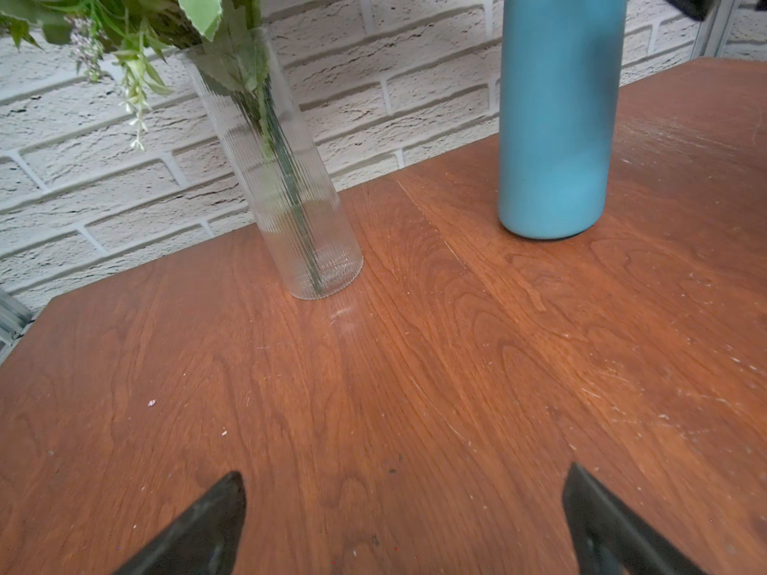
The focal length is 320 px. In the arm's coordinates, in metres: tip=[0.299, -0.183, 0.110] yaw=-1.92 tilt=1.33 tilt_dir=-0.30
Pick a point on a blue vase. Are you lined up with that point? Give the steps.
Blue vase: pixel (563, 37)
Spot straight below the gripper: (448, 566)
Offset right in the image ~ 0.122 m
Offset up in the image ~ 0.238 m
Image right, in the arm's axes = (cos(yaw), sin(yaw)) = (cos(-1.92), sin(-1.92)) = (-0.342, -0.940)
Image up, in the arm's axes = (-sin(yaw), cos(yaw)) = (0.940, -0.342)
Move = offset right * image right + offset up * image up = 0.122 * (-0.342, -0.940) + 0.238 * (0.940, -0.342) = (0.182, -0.196) m
Target = tip + move = (0.299, -0.183) + (0.182, -0.196) = (0.481, -0.379) m
Length of the move = sqrt(0.182**2 + (-0.196)**2) = 0.267 m
Lined up (within 0.02 m)? 0.267 >= 0.02, so no
